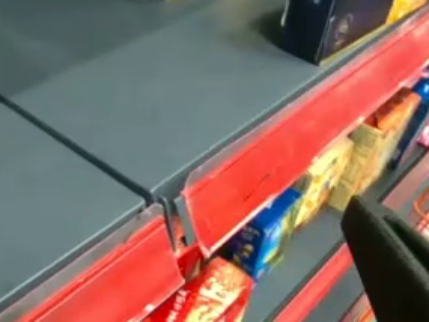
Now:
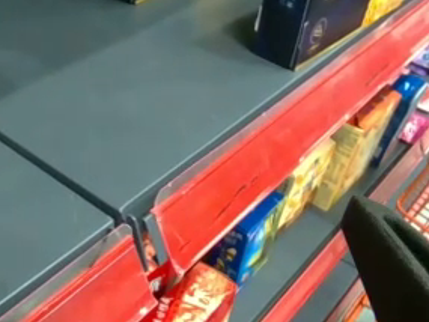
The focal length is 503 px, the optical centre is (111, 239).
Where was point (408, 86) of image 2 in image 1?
[428, 89]
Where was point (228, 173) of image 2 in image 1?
[254, 161]
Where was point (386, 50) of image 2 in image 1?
[408, 48]
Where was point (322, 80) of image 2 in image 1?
[347, 75]
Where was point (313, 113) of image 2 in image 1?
[337, 107]
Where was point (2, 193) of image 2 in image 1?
[39, 173]
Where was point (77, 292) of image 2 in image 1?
[111, 266]
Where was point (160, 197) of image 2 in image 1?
[190, 180]
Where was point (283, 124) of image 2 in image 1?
[308, 115]
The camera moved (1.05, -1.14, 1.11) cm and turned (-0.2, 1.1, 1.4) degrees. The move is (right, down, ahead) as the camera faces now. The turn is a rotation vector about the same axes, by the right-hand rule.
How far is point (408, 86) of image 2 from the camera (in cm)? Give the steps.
Same point in image 1: (428, 89)
Lens distortion: small
Without the rotation = (428, 89) rotated by (0.2, -1.1, -1.4) degrees = (411, 81)
Parallax in y = 81 - 86 = -5 px, too small to triangulate
Estimated depth ~ 79.2 cm
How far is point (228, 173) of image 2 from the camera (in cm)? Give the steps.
Same point in image 1: (254, 161)
Lens distortion: small
Without the rotation = (254, 161) rotated by (0.2, -1.1, -1.4) degrees = (242, 156)
Parallax in y = 156 - 173 = -17 px
Pixels from centre = 156 - 239 = -83 px
Depth = (focal length * move down - pixels from centre * move ahead) / parallax = (503 * (-1.14) - (-83) * 1.11) / (-17) = (-573.42 - (-92.13)) / (-17) = -481.29 / (-17) = 28.3 cm
